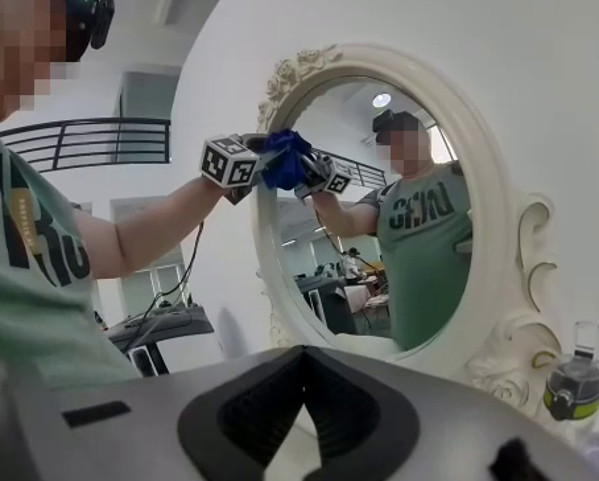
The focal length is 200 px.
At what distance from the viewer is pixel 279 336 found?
552 millimetres

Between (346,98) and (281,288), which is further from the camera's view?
(281,288)

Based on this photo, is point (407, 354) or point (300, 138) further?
point (300, 138)

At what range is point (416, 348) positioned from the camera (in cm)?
27.6

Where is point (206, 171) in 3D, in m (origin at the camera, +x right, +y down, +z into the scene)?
(-0.169, -0.127, 0.338)

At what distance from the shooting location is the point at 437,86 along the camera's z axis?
0.179 metres

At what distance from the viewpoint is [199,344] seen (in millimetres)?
742

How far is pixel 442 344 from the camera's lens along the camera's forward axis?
0.736 ft

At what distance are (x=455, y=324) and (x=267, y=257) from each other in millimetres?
449

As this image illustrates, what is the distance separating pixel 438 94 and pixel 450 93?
0.015 metres

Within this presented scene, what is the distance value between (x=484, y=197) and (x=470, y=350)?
18.9 cm

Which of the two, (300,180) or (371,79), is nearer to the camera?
(371,79)

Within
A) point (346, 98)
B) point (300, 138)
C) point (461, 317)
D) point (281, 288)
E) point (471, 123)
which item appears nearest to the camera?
point (471, 123)

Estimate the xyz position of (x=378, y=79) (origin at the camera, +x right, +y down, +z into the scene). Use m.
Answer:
(0.124, -0.259, 0.260)

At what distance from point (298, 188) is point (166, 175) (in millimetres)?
2510

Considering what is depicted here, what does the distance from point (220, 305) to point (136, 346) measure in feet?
1.729

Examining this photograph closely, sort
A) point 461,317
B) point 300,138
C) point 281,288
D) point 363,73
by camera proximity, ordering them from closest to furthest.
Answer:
point 461,317 → point 363,73 → point 300,138 → point 281,288

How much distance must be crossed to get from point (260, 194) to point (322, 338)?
1.336 feet

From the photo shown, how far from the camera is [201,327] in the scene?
0.773 meters

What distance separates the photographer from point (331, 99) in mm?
365

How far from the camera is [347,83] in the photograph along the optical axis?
0.326m

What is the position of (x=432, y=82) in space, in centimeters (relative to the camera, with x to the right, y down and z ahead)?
(16.1, -19.6, 18.2)

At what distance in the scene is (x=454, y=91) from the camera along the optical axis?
0.548 feet
